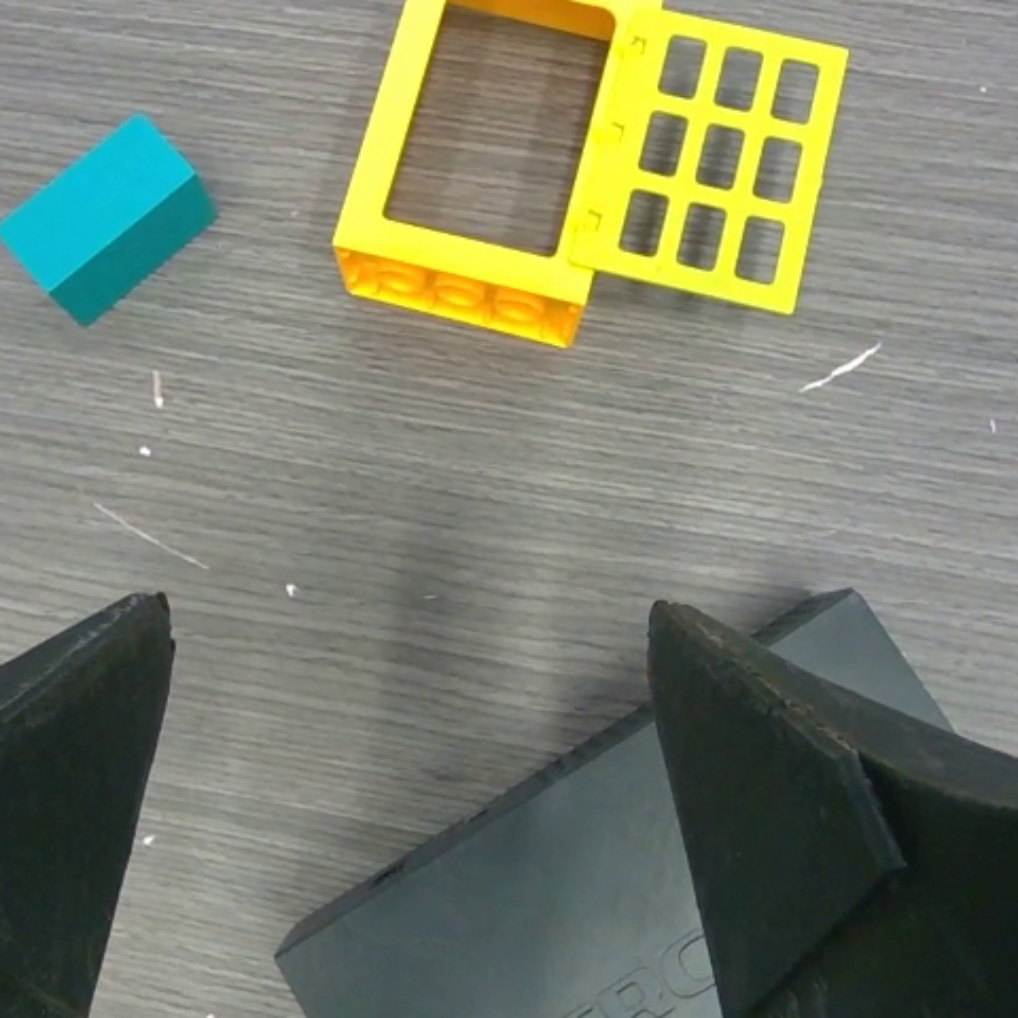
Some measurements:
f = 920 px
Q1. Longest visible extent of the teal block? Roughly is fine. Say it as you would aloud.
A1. Forty-nine millimetres.

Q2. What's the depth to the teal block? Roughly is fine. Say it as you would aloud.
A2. Two hundred thirty-four millimetres.

